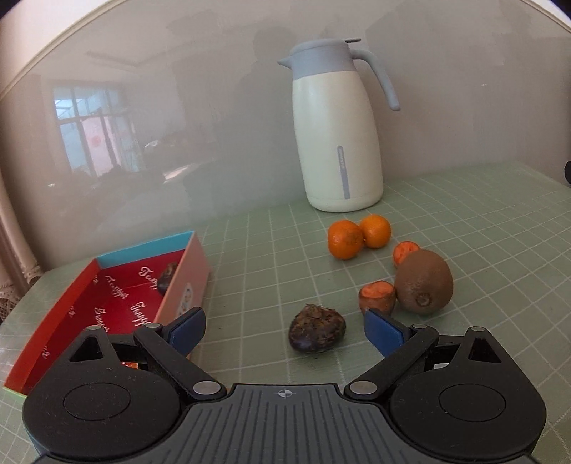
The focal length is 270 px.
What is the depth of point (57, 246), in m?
0.497
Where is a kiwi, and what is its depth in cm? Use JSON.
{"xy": [424, 281], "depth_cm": 17.3}
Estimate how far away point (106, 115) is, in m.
0.395
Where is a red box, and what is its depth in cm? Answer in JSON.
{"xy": [118, 300], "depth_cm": 30.1}
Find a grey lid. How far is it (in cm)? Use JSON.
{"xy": [322, 61], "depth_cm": 29.8}
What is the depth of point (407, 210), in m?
0.353
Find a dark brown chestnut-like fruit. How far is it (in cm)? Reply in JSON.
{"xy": [317, 333], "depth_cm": 17.9}
